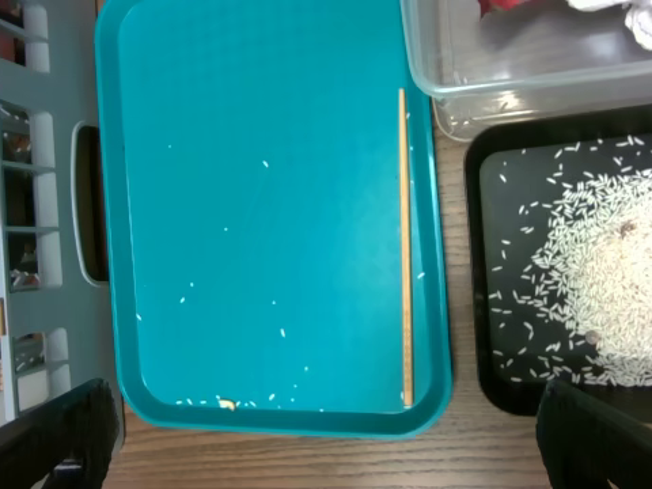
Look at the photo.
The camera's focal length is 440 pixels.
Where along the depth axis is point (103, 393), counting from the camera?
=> Approximately 9.2 cm.
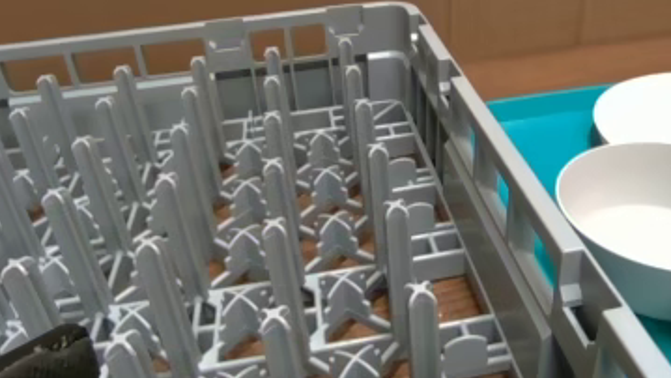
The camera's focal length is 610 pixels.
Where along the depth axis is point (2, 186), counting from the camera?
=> Approximately 38.0 cm.
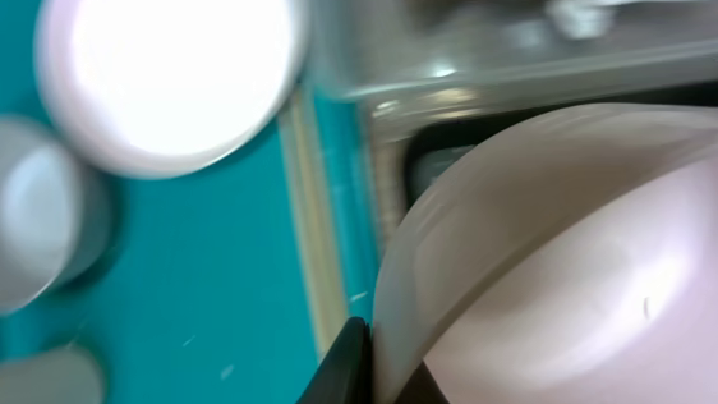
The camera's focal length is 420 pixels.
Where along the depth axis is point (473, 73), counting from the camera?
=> Approximately 25.3 cm.
